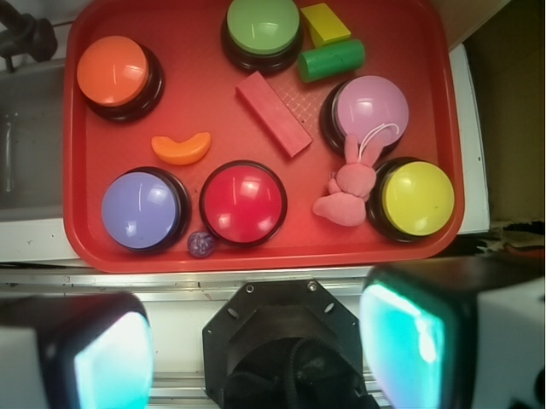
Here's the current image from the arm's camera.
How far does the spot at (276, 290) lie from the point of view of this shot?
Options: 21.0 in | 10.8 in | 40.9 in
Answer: 10.8 in
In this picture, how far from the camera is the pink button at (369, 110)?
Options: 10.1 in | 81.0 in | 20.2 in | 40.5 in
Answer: 10.1 in
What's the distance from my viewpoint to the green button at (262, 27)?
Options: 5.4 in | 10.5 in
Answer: 10.5 in
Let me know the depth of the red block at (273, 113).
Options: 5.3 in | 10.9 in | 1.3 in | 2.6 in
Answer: 10.9 in
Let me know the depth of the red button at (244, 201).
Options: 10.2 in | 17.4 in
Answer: 10.2 in
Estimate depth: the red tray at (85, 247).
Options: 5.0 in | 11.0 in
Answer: 11.0 in
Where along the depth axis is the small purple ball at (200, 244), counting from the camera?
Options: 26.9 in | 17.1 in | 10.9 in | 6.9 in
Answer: 10.9 in
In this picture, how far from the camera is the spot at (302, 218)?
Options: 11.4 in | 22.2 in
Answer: 11.4 in
